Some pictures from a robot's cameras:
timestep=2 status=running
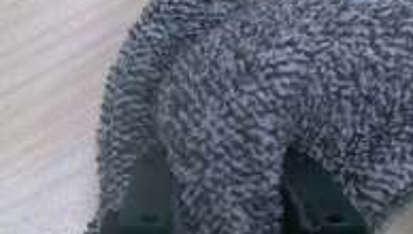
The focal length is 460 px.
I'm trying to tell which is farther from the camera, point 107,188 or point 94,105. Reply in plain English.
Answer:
Point 94,105 is farther.
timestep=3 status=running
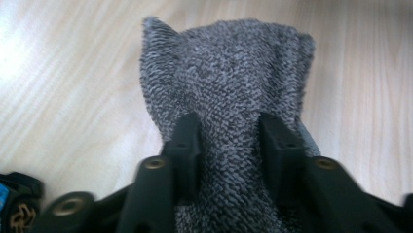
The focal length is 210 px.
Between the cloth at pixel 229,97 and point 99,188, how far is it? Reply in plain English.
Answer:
Straight line: 0.088 metres.
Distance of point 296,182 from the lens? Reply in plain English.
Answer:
Estimated at 0.075 metres.
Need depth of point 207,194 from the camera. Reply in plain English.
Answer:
Approximately 0.084 metres.
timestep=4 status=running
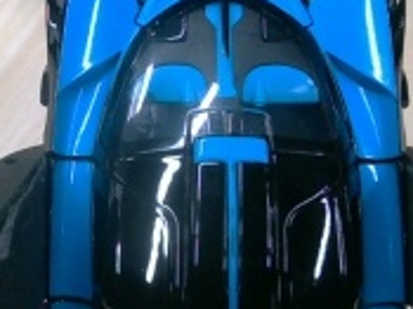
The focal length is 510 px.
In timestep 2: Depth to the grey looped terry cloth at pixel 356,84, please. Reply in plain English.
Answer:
Roughly 0.085 metres from the viewpoint.
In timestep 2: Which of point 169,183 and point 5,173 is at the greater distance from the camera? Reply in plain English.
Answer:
Point 5,173 is further away.
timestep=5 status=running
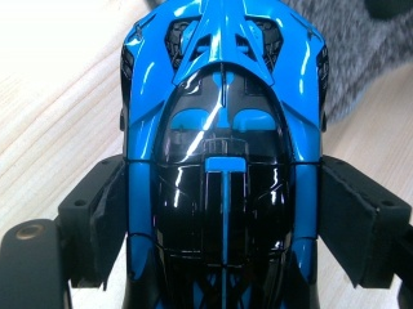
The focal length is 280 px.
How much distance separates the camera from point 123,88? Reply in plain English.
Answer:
Looks like 0.084 metres.
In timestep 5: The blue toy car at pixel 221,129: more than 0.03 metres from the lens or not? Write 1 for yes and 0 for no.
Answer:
1
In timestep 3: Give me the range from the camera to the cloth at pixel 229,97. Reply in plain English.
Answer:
0.097 metres.
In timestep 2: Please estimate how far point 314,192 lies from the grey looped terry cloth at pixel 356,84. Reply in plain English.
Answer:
Roughly 0.022 metres.
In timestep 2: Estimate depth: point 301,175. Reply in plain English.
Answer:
About 0.081 metres from the camera.
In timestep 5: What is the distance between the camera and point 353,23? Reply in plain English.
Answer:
Somewhere near 0.137 metres.
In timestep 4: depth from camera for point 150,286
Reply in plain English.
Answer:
Point 150,286 sits about 0.074 metres away.
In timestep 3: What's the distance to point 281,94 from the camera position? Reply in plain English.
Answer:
I'd say 0.102 metres.
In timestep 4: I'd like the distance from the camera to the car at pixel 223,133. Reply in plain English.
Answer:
The camera is 0.077 metres from the car at pixel 223,133.
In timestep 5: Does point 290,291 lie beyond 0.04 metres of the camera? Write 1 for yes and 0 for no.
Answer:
1
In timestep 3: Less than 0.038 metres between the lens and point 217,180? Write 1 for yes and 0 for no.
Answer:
0
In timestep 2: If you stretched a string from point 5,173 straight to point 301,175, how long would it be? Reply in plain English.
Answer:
About 0.085 metres.
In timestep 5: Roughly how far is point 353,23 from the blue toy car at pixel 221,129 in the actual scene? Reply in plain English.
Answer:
The distance is about 0.104 metres.
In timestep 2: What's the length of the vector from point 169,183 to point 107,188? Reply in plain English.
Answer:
My estimate is 0.021 metres.
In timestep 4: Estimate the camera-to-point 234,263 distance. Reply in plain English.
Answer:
The camera is 0.073 metres from point 234,263.
